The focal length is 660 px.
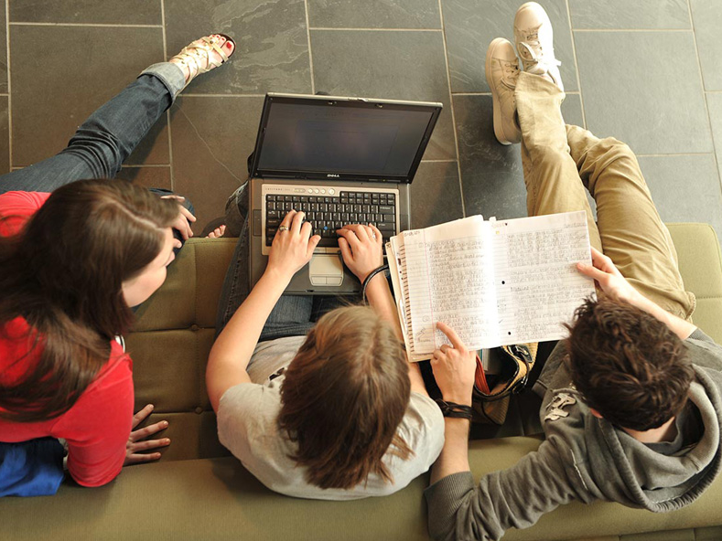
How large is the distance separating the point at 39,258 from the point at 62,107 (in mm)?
1162

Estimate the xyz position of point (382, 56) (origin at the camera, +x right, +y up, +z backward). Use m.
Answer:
(0.07, 0.71, -2.18)

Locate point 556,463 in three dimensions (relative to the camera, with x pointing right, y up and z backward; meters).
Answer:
(0.38, -0.38, -1.28)

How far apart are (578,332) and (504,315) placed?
258mm

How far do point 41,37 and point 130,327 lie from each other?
134 centimetres

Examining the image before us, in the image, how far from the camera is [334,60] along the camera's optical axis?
2.15 metres

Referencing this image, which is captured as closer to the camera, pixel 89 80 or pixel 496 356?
pixel 496 356

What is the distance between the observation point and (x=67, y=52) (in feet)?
6.69

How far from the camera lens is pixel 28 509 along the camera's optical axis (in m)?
1.23

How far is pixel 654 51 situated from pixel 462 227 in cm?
135

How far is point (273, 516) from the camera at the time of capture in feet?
4.19

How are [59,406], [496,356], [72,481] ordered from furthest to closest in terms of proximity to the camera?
[496,356], [72,481], [59,406]

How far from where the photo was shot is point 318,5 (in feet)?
7.11

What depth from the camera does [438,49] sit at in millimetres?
2221

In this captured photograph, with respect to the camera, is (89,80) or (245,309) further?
(89,80)

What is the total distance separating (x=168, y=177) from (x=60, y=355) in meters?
1.07

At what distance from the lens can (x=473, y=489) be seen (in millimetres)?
1298

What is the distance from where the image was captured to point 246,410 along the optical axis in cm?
121

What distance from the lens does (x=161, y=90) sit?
1.92m

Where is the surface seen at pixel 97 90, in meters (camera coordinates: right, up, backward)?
(-0.81, 0.55, -2.04)

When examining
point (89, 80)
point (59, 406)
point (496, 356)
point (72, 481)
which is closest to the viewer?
point (59, 406)

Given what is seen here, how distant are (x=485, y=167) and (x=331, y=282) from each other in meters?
0.86

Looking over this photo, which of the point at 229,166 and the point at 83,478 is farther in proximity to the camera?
the point at 229,166
